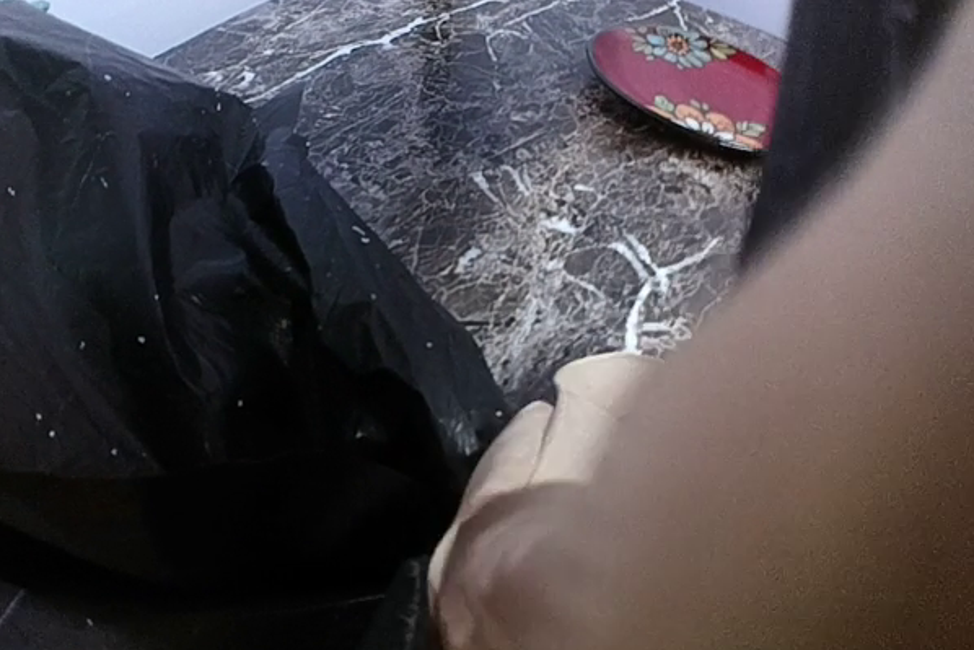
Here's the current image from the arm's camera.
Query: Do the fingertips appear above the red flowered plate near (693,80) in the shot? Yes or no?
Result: no
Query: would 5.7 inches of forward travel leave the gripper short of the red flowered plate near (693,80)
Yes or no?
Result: yes
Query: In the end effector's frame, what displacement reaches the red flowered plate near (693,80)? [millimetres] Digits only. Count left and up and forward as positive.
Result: [-162, 76, 293]
